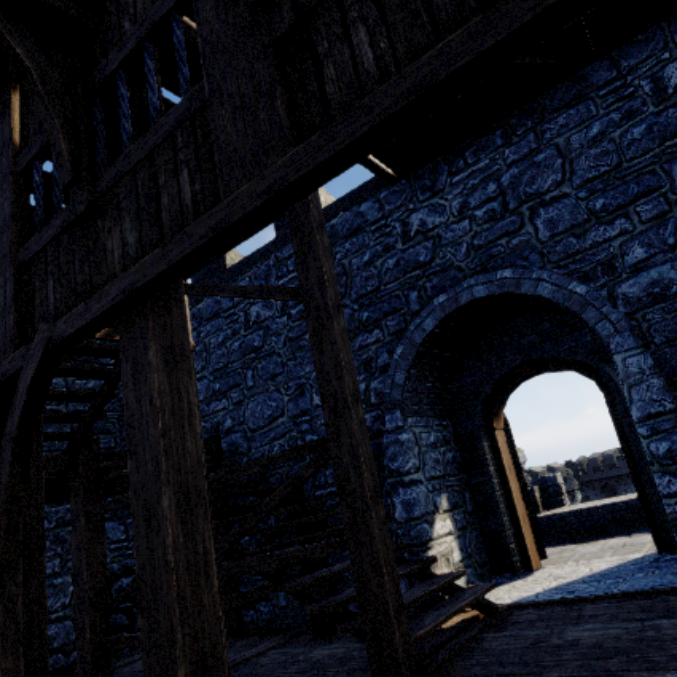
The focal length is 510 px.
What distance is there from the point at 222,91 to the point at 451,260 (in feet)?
14.5

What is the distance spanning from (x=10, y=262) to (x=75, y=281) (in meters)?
1.06

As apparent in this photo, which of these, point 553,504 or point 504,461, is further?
point 553,504

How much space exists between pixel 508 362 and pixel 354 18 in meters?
5.88

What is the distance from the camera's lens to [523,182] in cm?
629

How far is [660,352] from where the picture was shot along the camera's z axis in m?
5.02

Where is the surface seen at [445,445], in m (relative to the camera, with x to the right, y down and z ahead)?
(1.63, 1.61, 7.50)

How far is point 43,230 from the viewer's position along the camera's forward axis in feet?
14.2

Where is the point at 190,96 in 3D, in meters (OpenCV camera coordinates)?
(-0.88, -1.47, 3.28)

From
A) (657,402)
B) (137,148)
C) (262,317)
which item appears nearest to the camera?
(137,148)

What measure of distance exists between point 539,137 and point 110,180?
5.00 meters

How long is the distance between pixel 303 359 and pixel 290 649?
4045 mm

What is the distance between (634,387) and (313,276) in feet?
11.5

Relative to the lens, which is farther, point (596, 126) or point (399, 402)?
point (399, 402)

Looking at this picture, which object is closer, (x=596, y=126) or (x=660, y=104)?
(x=660, y=104)

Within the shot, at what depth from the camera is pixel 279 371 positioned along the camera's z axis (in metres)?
8.69

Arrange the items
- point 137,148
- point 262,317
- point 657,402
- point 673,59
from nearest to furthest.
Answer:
point 137,148
point 657,402
point 673,59
point 262,317

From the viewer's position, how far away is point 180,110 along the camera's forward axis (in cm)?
332

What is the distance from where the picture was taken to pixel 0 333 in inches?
178

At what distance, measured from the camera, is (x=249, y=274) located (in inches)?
376

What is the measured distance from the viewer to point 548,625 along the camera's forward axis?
4665 millimetres

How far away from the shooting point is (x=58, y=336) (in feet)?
12.7

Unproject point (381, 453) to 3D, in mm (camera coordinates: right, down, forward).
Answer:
(639, 1622, 7138)
